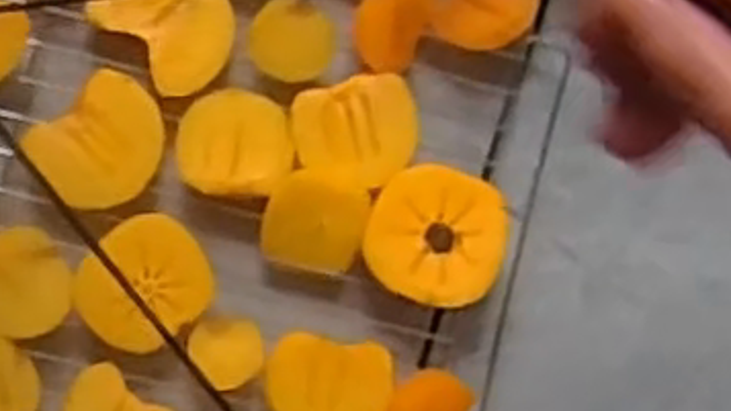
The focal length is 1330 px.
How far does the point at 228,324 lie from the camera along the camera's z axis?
57.0 cm

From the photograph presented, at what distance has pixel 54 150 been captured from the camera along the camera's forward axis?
54.8 cm

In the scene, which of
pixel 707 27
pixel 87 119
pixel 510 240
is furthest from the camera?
pixel 510 240

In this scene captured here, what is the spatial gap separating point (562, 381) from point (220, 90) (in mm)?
209

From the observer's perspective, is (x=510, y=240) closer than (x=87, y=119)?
No

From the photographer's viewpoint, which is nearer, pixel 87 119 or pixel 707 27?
pixel 707 27

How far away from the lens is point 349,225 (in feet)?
1.900

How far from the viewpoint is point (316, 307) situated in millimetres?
597

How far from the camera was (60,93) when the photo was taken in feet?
1.865

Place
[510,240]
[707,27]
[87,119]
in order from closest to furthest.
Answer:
[707,27]
[87,119]
[510,240]

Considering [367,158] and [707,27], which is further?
[367,158]

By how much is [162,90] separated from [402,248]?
124 millimetres

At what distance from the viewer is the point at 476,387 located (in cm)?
61.6

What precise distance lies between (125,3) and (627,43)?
0.817 ft

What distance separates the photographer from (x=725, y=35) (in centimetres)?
35.7

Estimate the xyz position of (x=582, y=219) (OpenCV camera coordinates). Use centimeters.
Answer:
(9.6, 0.6, 61.4)

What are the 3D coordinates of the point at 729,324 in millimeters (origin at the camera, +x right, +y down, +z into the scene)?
(168, 55, 648)

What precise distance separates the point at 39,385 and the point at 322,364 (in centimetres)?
12.2

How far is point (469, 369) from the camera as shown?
0.613 metres

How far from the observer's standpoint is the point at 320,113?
1.880ft

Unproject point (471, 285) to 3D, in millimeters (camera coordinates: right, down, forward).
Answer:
(45, 34, 589)

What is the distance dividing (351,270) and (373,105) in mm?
73

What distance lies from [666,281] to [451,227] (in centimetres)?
11.3
